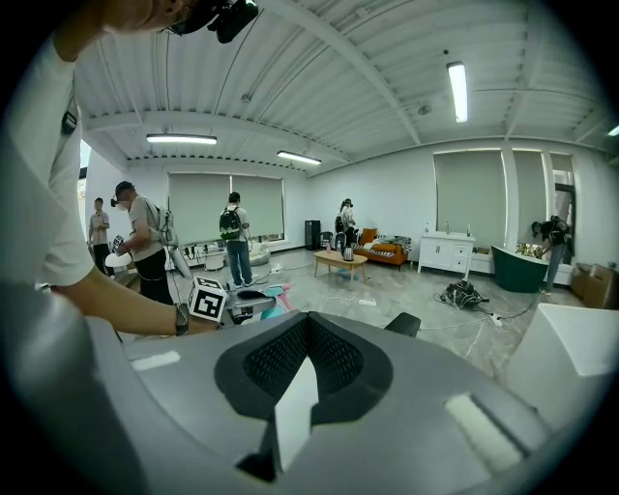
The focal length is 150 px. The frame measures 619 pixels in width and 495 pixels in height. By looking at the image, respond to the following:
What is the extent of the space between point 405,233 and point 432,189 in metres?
1.179

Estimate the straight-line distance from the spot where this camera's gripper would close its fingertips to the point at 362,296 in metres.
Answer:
2.184

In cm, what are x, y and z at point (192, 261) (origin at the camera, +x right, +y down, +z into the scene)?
(-306.9, 47.6, 324.7)

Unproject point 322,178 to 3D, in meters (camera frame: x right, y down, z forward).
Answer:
(0.450, -2.250, 4.791)

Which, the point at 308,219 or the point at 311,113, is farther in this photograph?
the point at 308,219

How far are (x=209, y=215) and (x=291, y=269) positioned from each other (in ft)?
9.262

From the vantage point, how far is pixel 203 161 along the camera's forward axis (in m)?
3.086

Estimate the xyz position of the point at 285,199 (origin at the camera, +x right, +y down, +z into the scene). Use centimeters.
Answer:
(-82.0, -152.1, 491.1)

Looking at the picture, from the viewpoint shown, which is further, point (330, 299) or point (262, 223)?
point (262, 223)

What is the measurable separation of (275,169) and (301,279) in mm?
3727

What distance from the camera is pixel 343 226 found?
3.348 m

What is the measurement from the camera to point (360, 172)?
12.382 ft

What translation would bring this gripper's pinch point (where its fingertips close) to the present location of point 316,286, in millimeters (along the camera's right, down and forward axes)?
(128, 671, 2284)

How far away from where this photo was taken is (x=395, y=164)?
9.975 feet

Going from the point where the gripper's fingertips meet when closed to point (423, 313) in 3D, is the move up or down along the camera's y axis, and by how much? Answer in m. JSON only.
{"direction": "down", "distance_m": 0.811}

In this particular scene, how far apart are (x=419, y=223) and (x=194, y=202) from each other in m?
5.704

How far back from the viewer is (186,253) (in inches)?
125.79

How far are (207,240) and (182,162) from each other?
2.211 meters

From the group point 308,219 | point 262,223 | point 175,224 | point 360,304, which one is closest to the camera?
point 360,304

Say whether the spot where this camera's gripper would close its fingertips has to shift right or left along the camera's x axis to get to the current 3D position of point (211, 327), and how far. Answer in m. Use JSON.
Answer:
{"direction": "left", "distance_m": 0.186}

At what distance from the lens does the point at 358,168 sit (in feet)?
12.442

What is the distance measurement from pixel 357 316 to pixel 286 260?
2.709m

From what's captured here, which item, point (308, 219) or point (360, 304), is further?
point (308, 219)

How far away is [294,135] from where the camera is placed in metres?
2.563

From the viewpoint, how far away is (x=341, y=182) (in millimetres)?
4270

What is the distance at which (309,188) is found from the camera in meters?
5.317

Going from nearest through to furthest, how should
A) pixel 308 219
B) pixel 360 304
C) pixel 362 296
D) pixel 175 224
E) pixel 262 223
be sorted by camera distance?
1. pixel 360 304
2. pixel 362 296
3. pixel 175 224
4. pixel 262 223
5. pixel 308 219
